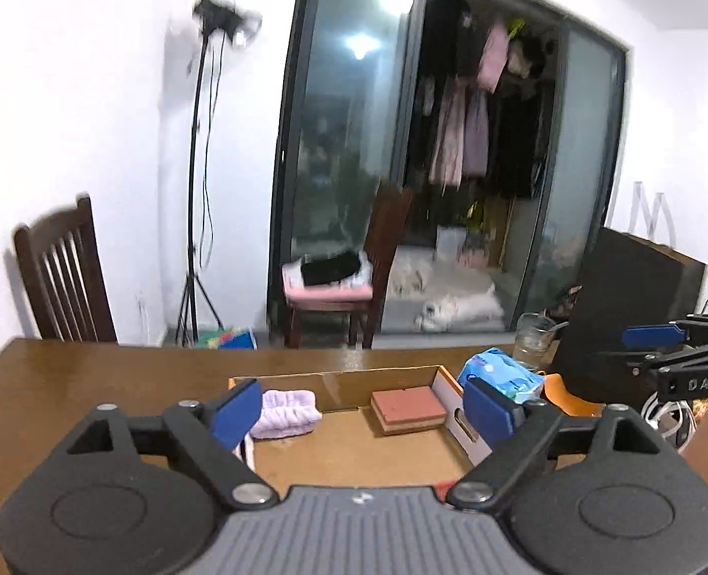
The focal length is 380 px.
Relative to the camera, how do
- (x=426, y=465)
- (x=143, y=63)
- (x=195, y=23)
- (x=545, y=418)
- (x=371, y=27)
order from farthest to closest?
(x=371, y=27) > (x=195, y=23) > (x=143, y=63) > (x=426, y=465) > (x=545, y=418)

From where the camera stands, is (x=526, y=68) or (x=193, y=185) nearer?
(x=193, y=185)

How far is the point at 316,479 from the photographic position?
1.375 feet

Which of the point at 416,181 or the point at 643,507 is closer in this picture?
the point at 643,507

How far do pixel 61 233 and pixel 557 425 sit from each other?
3.326 ft

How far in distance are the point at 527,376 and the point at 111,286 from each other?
1.32 meters

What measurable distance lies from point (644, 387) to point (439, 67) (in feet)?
8.03

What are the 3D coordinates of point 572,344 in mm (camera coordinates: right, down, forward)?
(438, 114, 665)

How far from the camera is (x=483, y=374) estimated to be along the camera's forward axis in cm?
60.1

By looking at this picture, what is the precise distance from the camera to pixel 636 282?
515 millimetres

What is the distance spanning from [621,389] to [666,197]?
2.52 metres

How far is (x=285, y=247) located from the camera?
1964 mm

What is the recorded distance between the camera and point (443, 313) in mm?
2372

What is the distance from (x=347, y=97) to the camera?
1.78 m

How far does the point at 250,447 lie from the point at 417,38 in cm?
201.1

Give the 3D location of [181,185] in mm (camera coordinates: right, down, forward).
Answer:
(-834, -493, 1644)

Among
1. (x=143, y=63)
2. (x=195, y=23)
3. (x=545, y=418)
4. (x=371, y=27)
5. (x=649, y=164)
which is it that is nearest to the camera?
(x=545, y=418)

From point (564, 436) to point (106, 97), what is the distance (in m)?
1.36

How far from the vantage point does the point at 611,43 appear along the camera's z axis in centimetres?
176.9

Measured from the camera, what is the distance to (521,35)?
220.7 centimetres

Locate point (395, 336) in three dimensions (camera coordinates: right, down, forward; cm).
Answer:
(25.4, 29.9, 230.5)

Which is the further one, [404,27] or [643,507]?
[404,27]

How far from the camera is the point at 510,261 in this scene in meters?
3.40
